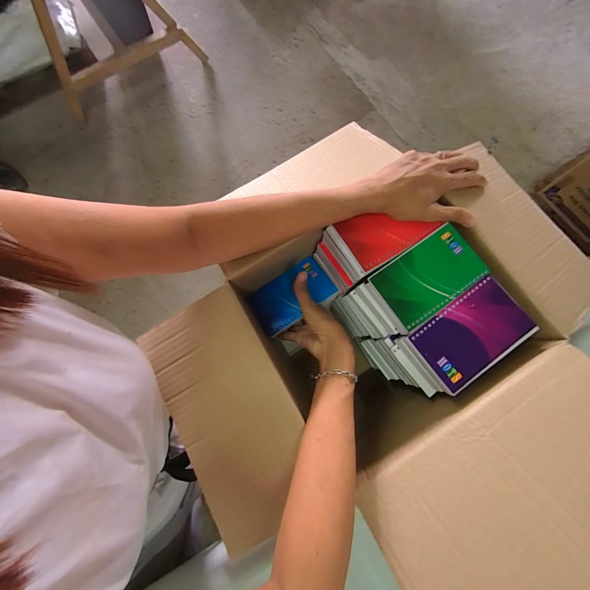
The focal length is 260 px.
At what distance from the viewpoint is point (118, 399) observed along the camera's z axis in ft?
0.742

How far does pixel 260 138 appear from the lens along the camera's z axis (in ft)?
4.591

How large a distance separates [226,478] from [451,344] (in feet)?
0.989

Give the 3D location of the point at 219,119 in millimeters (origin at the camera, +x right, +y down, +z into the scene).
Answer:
(-415, -973, 1463)

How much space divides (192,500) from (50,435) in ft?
1.413

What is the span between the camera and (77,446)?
18.4 cm

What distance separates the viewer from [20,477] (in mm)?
149

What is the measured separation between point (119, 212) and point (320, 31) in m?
2.068

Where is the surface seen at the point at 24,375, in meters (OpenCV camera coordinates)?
(-0.177, 0.053, 0.174)

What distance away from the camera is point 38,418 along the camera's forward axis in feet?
0.553

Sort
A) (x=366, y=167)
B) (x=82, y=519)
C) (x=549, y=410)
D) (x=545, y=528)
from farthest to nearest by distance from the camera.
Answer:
(x=366, y=167) → (x=549, y=410) → (x=545, y=528) → (x=82, y=519)

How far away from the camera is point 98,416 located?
21.0 cm

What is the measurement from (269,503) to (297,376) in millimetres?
261

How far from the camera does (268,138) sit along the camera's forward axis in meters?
1.403

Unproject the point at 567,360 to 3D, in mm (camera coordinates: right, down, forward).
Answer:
(302, 72, 293)

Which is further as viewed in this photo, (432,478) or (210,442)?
(210,442)

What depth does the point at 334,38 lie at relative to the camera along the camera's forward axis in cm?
159.4

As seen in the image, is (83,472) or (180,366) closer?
(83,472)

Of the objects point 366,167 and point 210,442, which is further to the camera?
point 366,167

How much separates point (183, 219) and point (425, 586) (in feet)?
1.337

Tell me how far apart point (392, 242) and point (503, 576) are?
32.6cm

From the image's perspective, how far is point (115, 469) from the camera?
0.212 m

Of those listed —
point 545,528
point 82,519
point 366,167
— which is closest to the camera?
point 82,519
